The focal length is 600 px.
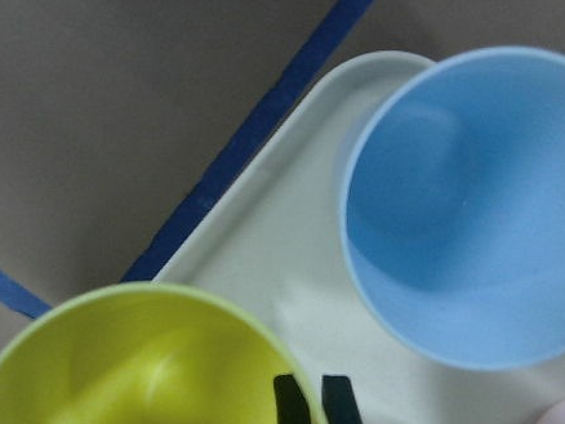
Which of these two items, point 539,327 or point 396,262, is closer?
point 539,327

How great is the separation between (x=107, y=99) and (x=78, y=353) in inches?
3.61

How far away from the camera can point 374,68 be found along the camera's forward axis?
207 millimetres

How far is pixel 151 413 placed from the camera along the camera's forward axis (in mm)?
197

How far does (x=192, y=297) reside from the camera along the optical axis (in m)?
0.147

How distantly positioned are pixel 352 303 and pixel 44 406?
0.366ft

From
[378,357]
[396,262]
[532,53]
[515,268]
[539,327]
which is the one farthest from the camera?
[378,357]

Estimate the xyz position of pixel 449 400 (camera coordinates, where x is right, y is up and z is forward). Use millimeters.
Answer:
(64, -72, 233)

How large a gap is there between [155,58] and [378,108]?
0.081m

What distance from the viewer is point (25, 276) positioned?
22.0 cm

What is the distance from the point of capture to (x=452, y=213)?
216mm

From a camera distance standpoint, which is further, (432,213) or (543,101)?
(432,213)

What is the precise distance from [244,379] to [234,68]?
107 mm

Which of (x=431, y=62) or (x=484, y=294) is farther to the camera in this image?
(x=431, y=62)

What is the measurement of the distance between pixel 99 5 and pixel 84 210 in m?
0.073

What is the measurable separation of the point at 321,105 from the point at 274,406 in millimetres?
101

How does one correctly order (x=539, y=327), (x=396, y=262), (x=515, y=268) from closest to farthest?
(x=539, y=327)
(x=515, y=268)
(x=396, y=262)

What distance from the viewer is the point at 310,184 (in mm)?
218

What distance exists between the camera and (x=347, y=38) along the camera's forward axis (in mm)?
214

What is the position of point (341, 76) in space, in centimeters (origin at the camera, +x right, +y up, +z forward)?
(2.0, 4.7, 20.8)

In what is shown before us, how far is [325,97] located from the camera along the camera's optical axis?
0.209 metres

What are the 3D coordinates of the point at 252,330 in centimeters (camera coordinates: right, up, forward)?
(-0.8, -3.0, 15.1)

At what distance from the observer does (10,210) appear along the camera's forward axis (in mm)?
216
